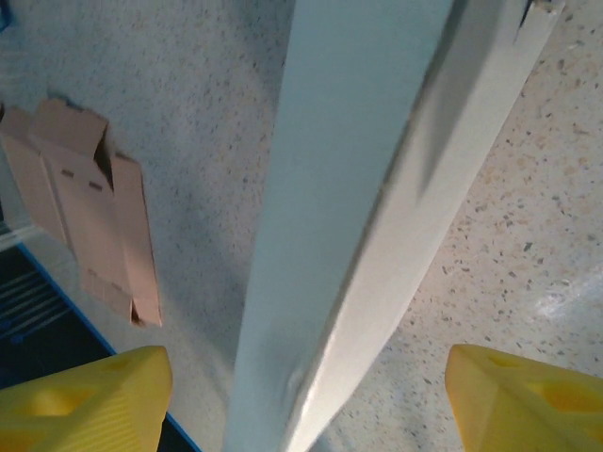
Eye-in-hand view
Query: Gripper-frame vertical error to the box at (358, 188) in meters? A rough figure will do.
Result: Up by 0.05 m
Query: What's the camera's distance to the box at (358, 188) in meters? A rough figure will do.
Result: 0.06 m
